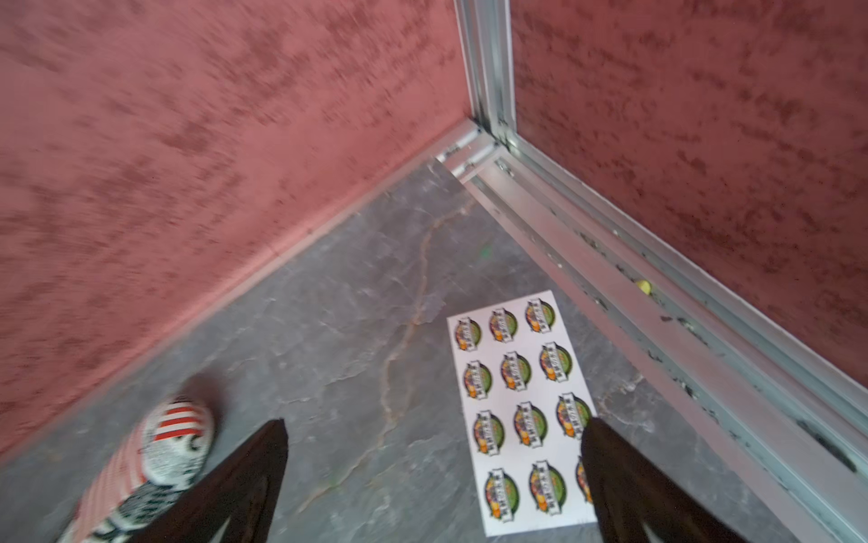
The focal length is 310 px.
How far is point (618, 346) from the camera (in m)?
0.189
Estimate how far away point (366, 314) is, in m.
0.251
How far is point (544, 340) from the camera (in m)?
0.202
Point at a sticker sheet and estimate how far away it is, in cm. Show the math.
Pixel: (525, 398)
Edge pixels: (465, 425), (592, 402)
Apparent span = sqrt((592 - 465)**2 + (425 - 402)**2) = 129 px
Actual span ~ 7.7 cm
Depth = focal length * actual span / apparent span = 310 * 7.7 / 129 = 18.5 cm
